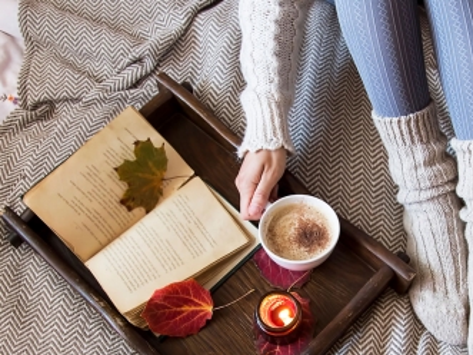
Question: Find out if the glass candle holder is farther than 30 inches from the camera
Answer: yes

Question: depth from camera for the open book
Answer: approx. 47 inches

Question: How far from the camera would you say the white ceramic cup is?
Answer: approx. 47 inches

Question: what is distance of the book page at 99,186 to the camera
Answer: approx. 48 inches

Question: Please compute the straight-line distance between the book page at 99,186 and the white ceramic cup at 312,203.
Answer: approx. 11 inches

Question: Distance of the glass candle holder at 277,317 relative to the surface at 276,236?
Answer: approx. 4 inches

